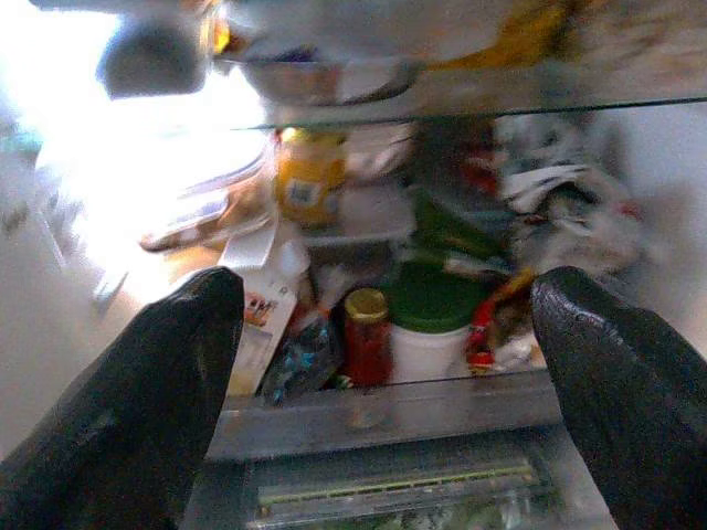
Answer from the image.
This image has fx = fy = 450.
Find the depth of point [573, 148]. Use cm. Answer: 40.9 cm
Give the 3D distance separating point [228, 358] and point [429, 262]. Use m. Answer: 0.334 m
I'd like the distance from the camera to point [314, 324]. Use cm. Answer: 41.2 cm
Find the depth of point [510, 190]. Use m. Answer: 0.413 m
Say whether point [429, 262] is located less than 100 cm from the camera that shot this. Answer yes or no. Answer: Yes
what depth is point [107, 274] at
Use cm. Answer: 37.7 cm
